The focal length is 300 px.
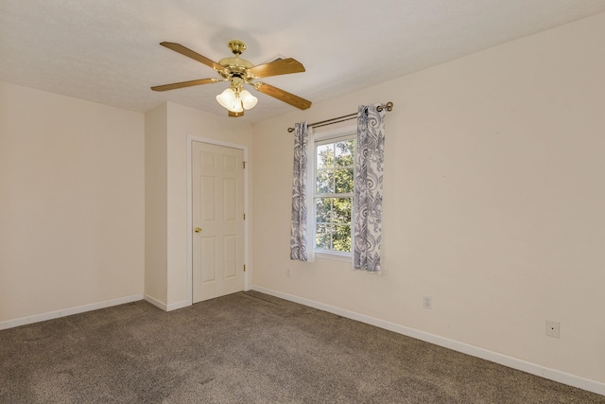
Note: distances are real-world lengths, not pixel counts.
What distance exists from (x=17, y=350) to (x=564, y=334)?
4.35 meters

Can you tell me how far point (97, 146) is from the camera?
3654mm

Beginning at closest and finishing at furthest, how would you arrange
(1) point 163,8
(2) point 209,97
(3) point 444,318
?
(1) point 163,8 → (3) point 444,318 → (2) point 209,97

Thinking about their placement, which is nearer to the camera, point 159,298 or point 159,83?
point 159,83

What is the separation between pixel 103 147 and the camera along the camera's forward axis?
12.1 feet

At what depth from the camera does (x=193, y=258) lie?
3.85m

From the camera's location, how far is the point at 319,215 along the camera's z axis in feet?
12.3

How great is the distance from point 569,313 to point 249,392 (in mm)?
2306

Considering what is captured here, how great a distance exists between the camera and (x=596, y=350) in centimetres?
202

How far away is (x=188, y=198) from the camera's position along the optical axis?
12.5ft

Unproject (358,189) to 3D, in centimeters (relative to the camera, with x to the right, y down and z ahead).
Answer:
(58, -13, 308)

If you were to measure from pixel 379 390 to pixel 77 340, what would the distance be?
2.72 metres

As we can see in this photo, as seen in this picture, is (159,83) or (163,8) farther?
(159,83)

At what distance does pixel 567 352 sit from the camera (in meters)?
2.11

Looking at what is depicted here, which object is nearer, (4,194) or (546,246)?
(546,246)

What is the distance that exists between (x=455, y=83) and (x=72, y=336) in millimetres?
4252

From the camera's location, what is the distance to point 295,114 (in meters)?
3.96

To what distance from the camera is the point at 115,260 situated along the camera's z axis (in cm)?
381

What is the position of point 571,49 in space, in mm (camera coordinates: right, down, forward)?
(1899, -1075, 2104)

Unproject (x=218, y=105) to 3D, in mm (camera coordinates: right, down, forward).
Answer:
(-1052, -1212, 3746)

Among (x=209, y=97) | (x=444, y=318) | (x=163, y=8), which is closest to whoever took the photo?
(x=163, y=8)

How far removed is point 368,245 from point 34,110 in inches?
150

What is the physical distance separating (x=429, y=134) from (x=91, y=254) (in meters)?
4.04
